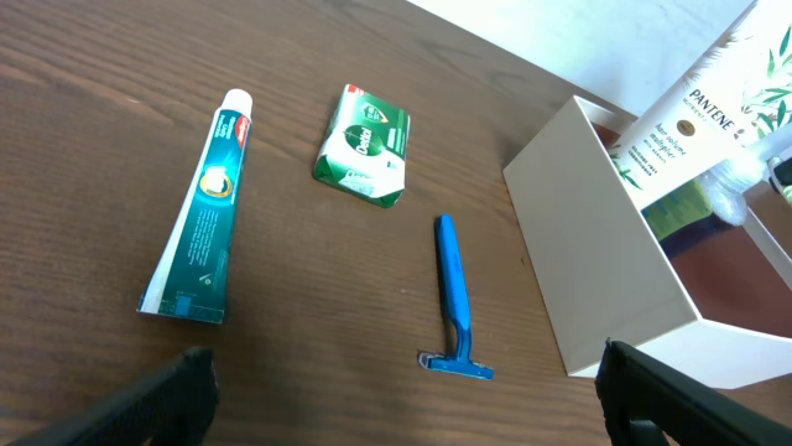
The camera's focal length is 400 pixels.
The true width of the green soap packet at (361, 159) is 5 centimetres.
